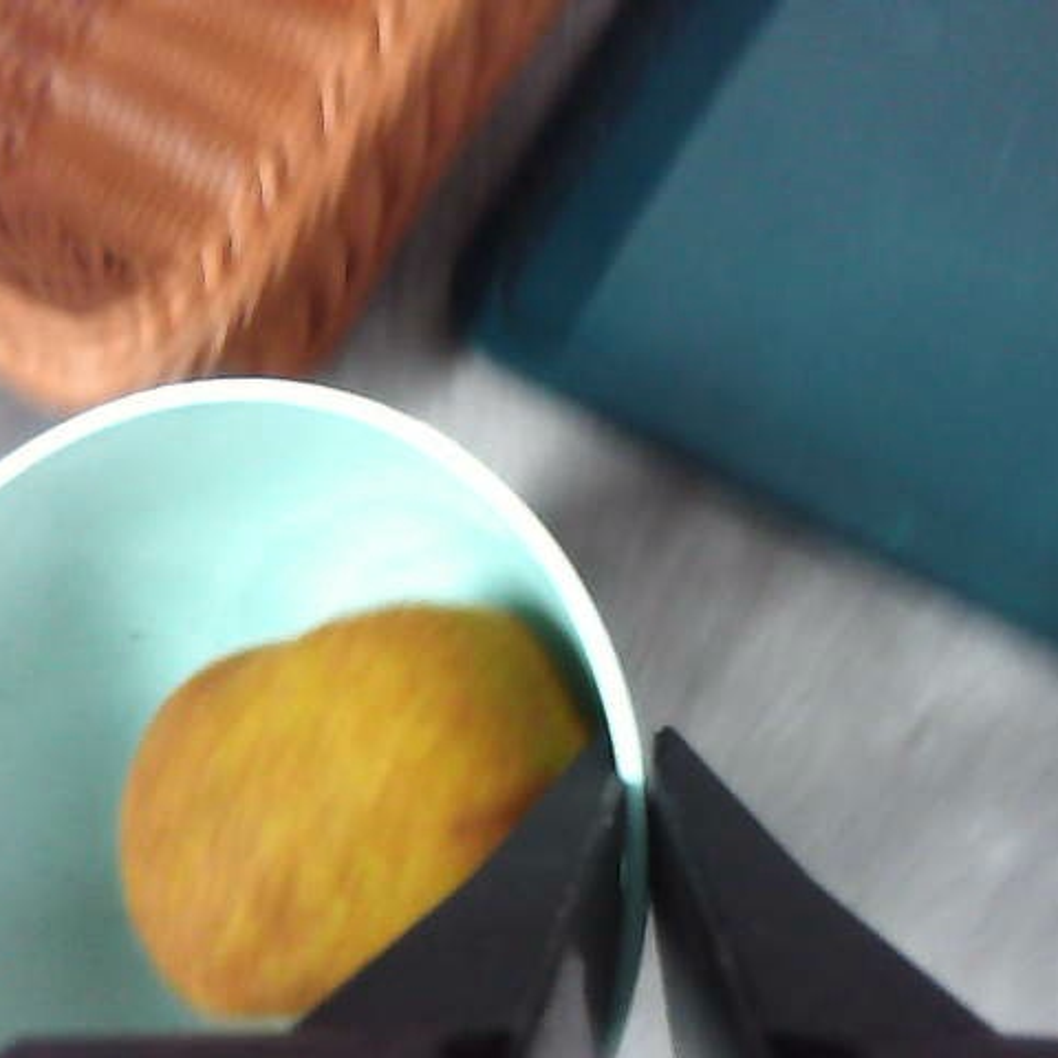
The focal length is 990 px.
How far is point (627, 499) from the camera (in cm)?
22.6
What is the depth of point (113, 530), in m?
0.154
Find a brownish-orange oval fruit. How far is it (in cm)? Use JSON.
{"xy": [322, 783], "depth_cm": 12.9}
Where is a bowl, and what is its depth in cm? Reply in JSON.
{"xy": [190, 523], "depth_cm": 15.9}
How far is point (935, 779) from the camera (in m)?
0.192
